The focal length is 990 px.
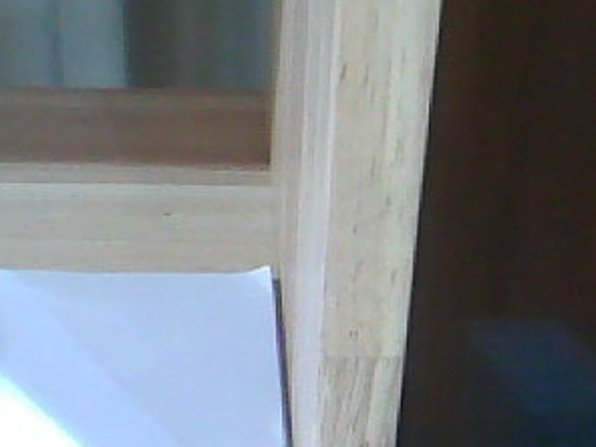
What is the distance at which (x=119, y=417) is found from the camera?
0.925 feet

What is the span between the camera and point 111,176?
0.391 m

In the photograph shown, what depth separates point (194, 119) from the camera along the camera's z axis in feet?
1.394

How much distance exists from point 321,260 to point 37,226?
21.6 cm

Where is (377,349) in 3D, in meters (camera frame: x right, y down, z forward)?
(0.014, 0.022, 0.178)

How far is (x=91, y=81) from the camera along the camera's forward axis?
59.7cm

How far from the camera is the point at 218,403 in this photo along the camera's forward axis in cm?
29.0

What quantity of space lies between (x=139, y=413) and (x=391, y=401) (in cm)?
11.4

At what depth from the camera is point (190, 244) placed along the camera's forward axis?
1.171ft

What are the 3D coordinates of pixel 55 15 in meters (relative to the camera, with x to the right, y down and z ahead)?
(-0.143, -0.123, 0.578)

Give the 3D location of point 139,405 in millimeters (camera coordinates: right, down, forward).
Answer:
(-45, 52, 288)

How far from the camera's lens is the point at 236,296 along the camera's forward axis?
33.9cm

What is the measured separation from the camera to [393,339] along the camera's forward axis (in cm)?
18.1

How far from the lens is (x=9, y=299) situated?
330 millimetres
